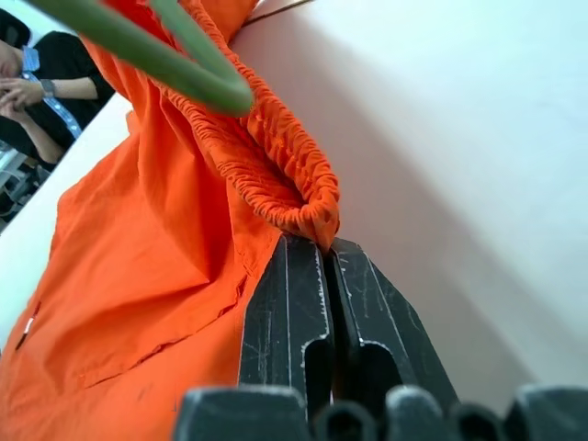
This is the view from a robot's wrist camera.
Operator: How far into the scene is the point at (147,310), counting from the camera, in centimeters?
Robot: 18.2 cm
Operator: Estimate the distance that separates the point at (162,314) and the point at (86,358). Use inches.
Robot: 2.5 in
